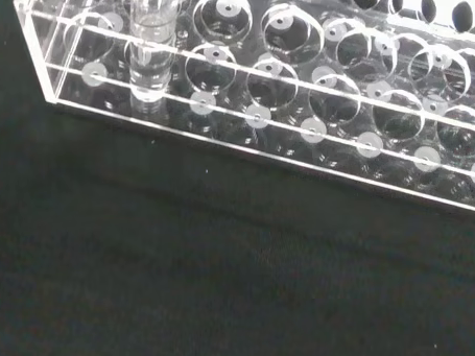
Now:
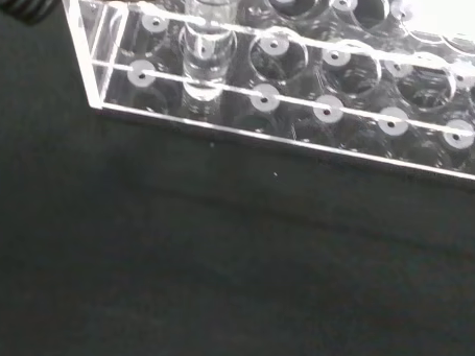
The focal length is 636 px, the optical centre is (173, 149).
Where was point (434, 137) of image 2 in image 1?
[348, 147]
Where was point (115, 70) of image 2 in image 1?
[68, 73]
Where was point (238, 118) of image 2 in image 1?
[178, 120]
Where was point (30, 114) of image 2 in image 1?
out of view
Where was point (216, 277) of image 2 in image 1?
[147, 259]
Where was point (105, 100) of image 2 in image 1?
[60, 97]
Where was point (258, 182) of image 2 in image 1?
[191, 177]
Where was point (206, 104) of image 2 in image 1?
[150, 105]
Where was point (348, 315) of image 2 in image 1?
[258, 298]
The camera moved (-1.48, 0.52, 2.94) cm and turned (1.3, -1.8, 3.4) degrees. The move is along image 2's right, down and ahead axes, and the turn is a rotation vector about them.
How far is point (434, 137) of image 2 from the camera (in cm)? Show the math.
Match in image 1: (348, 147)
Lens distortion: small
With the camera's turn undone = (348, 147) rotated by (-1.3, 1.8, -3.4) degrees = (370, 150)
Parallax in x = 370 - 434 = -64 px
Pixels from centre = 370 - 173 = 197 px
Depth = (focal length * move right - pixels from centre * move ahead) / parallax = (636 * (-1.48) - 197 * 2.94) / (-64) = (-941.28 - 579.18) / (-64) = -1520.46 / (-64) = 23.8 cm
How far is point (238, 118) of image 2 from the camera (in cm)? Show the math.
Match in image 1: (178, 120)
Lens distortion: small
With the camera's turn undone = (178, 120) rotated by (-1.3, 1.8, -3.4) degrees = (197, 134)
Parallax in x = 197 - 238 = -41 px
Pixels from centre = 197 - 173 = 24 px
Depth = (focal length * move right - pixels from centre * move ahead) / parallax = (636 * (-1.48) - 24 * 2.94) / (-41) = (-941.28 - 70.56) / (-41) = -1011.84 / (-41) = 24.7 cm
